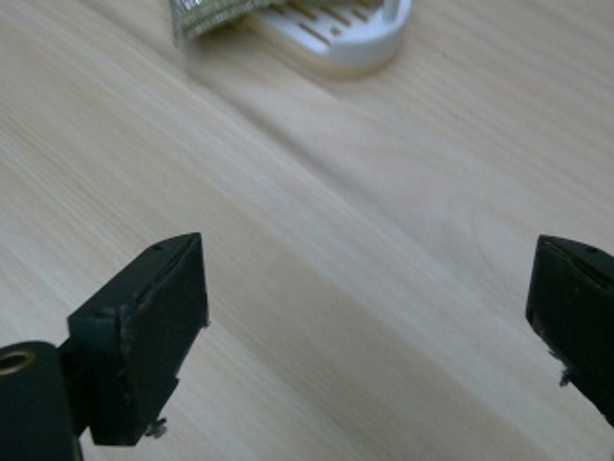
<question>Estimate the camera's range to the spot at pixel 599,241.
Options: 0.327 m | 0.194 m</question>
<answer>0.194 m</answer>
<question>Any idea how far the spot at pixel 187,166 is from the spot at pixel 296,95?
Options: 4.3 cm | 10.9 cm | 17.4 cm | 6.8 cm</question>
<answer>6.8 cm</answer>
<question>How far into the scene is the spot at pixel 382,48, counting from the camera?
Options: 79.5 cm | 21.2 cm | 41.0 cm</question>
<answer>21.2 cm</answer>
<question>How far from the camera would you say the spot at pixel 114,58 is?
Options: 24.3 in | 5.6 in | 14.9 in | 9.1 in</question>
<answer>9.1 in</answer>
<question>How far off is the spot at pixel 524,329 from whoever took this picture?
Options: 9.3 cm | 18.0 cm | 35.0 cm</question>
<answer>18.0 cm</answer>
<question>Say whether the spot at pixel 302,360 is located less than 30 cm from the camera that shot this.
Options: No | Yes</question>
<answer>Yes</answer>
